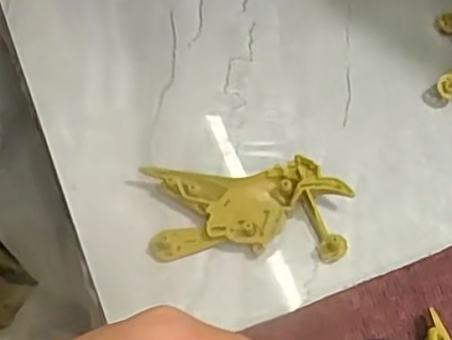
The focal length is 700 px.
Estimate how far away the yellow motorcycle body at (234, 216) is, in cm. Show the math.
Endpoints: (160, 189), (352, 190)
True size ≈ 9.8 cm
Size in the image = √((352 - 160)² + (190 - 189)²) = 192 px
Depth = focal length × true size / size in the image = 700 × 9.8 / 192 = 35.7 cm
